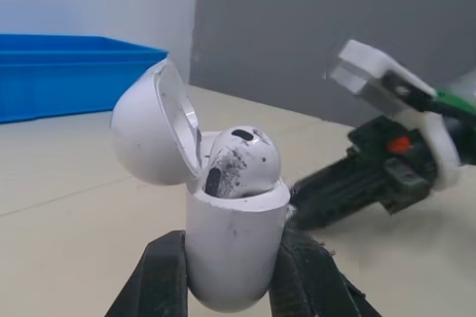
How far should the jaws open to grab the earbud, in inches?
0.5 inches
What's the range from the camera to the earbud?
1. 3.0 inches
2. 7.7 inches
3. 12.2 inches
4. 4.8 inches
1.
